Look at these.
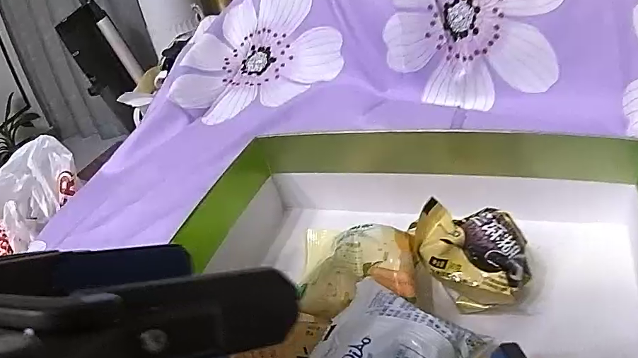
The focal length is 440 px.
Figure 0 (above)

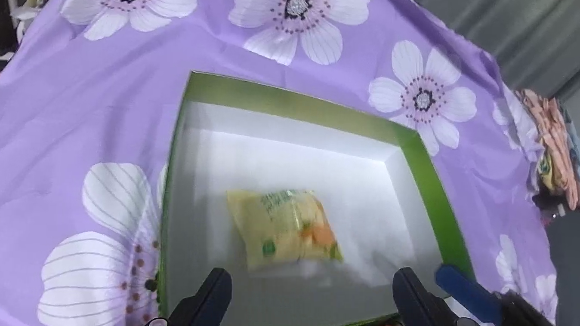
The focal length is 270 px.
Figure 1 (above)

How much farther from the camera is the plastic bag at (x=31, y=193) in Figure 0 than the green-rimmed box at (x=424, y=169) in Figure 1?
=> 0.335 metres
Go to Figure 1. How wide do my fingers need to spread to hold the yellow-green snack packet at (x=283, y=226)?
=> roughly 0.074 metres
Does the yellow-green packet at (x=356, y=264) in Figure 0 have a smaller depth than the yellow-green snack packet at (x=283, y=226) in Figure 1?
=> no
